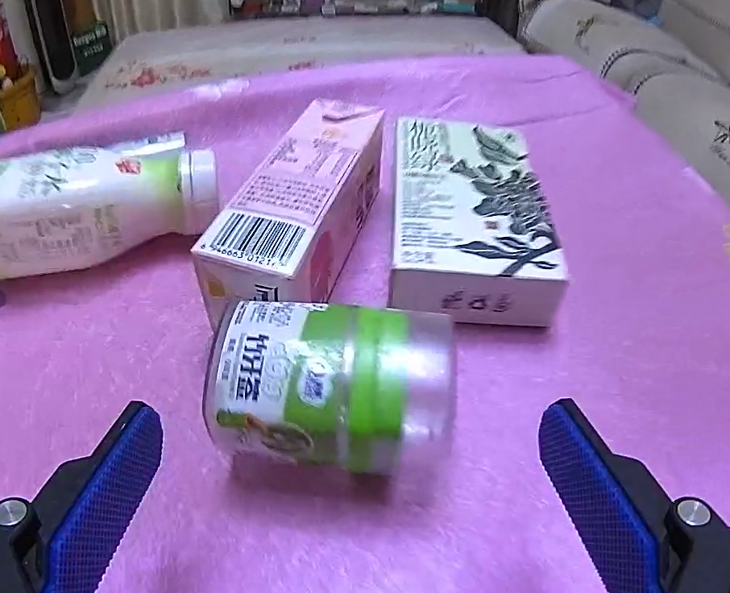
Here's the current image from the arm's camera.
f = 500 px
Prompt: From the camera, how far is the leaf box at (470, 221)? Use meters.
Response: 0.200m

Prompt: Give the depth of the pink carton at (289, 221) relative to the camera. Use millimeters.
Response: 168mm

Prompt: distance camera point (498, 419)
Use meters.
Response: 0.175m

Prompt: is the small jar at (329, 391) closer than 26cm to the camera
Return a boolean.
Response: True

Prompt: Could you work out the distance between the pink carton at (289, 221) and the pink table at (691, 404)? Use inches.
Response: 7.3in

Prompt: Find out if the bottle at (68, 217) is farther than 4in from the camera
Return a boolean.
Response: True

